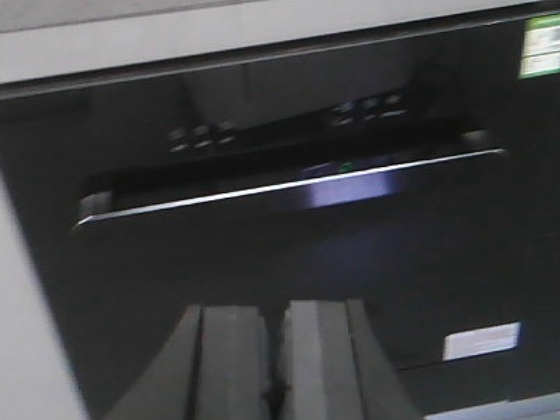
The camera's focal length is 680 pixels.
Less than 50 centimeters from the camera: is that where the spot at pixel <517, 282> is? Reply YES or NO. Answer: NO
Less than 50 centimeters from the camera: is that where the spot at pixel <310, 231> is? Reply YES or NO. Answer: NO
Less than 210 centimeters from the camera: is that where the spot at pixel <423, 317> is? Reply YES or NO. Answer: YES
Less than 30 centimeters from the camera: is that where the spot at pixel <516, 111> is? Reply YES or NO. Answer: NO
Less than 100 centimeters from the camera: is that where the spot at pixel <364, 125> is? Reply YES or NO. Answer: YES
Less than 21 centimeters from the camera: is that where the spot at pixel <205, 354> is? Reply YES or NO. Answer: YES
